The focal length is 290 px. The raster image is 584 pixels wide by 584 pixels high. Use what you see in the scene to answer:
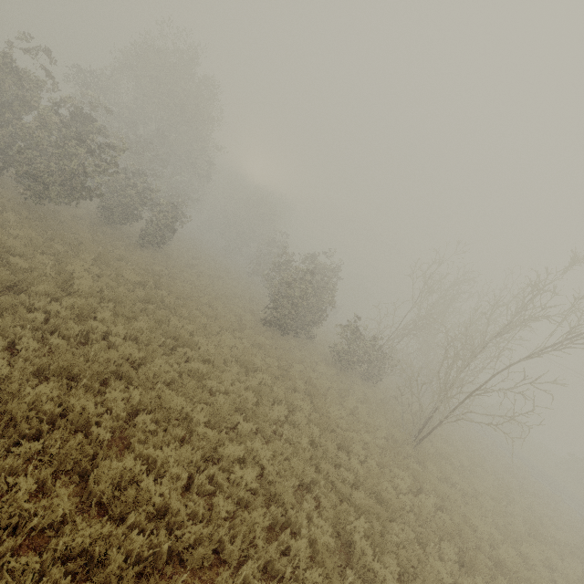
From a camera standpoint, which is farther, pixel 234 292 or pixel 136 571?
pixel 234 292

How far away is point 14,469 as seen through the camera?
434cm

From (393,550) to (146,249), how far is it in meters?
22.3

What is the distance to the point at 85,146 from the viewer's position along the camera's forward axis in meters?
14.9

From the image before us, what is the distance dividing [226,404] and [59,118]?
56.9 ft

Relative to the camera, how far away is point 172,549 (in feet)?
14.6

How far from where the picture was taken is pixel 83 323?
860cm

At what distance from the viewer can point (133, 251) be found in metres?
18.4

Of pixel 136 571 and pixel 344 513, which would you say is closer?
pixel 136 571

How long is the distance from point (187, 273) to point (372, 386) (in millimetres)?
15105

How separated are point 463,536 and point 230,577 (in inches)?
320

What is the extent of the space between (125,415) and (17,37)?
20793 mm

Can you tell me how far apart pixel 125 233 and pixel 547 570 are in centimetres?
2937

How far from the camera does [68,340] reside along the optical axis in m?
7.78

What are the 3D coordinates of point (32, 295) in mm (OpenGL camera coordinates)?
(-7307, -90, -8219)

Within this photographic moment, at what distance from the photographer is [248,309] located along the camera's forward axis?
21.4m

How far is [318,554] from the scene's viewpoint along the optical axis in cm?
537

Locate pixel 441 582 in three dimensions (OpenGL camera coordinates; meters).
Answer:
(3.46, -6.74, -6.77)

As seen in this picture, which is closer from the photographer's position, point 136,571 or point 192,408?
point 136,571

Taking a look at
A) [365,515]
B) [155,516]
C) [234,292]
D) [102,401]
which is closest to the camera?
[155,516]

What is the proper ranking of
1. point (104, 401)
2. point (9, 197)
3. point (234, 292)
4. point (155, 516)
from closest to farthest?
point (155, 516)
point (104, 401)
point (9, 197)
point (234, 292)

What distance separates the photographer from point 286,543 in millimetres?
5652
